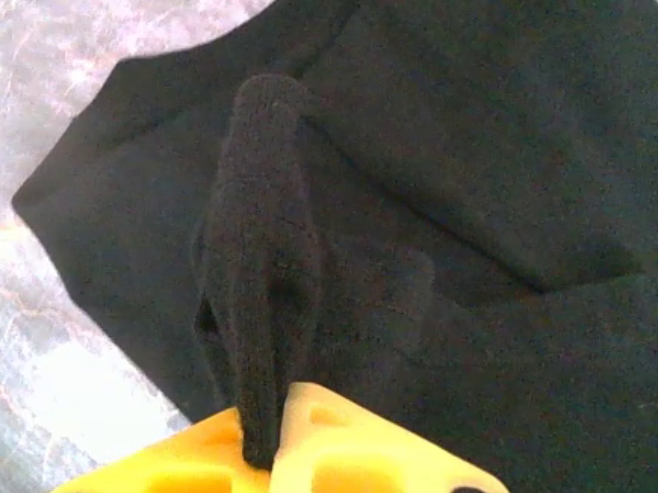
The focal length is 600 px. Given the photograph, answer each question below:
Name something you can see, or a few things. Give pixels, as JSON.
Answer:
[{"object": "black t-shirt", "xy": [259, 247]}]

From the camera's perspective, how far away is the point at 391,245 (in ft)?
0.74

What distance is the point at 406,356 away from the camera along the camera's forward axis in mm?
218

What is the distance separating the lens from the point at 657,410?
0.23m

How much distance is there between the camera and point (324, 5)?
0.746ft

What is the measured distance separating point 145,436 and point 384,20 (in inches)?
7.30

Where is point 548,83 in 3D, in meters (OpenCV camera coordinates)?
(0.084, -0.063, 0.233)

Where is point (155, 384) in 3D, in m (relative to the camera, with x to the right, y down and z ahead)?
(-0.067, 0.053, 0.226)

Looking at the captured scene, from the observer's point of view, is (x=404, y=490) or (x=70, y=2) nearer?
(x=404, y=490)

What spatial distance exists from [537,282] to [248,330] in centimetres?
17.7

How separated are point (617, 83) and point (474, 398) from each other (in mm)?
131

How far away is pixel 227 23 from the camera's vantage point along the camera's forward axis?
228 mm

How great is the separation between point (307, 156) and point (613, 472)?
0.16 meters

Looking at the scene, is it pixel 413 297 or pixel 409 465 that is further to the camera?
pixel 413 297

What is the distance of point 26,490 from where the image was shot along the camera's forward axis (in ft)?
0.74

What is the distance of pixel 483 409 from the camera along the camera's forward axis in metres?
0.22

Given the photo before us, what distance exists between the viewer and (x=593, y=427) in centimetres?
22.9
